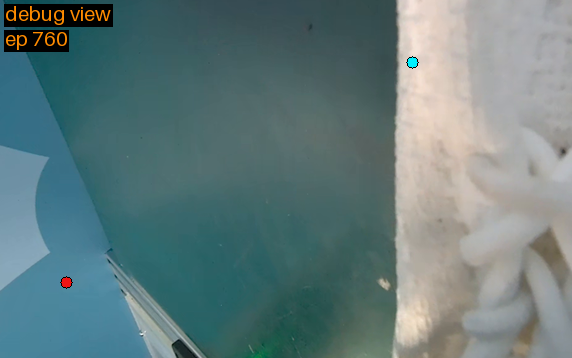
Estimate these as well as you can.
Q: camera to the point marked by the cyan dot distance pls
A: 6.7 centimeters
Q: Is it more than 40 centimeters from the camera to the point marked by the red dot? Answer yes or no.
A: yes
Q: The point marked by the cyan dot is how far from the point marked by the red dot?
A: 69.3 centimeters
